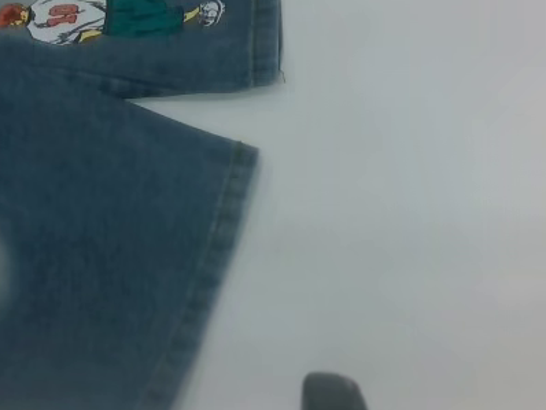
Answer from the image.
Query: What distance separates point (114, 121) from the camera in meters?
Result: 0.524 m
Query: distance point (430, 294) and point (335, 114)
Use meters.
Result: 0.131 m
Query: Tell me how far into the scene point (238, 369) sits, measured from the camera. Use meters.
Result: 0.431 m
